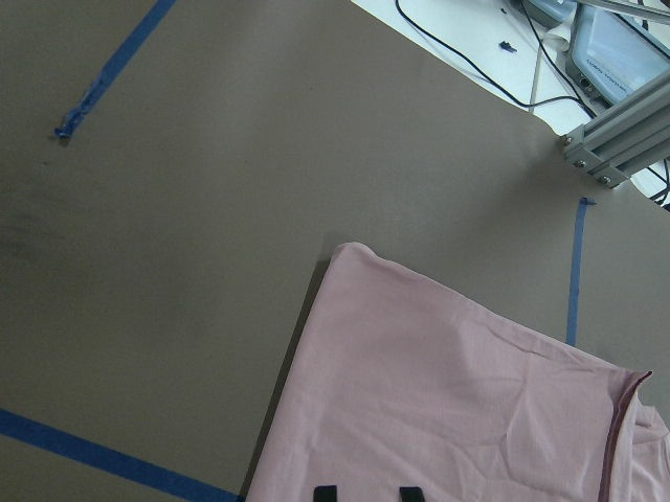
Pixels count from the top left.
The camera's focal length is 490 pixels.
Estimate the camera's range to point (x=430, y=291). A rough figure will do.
Roughly 14 in.
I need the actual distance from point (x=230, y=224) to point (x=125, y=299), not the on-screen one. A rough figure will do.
About 3 in, straight-line.
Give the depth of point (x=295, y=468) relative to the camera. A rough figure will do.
11 in or so.
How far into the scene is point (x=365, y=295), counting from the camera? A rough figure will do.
About 13 in.
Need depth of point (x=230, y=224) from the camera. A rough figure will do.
12 in.
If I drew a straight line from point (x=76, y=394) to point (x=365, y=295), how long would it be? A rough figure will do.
Around 7 in.
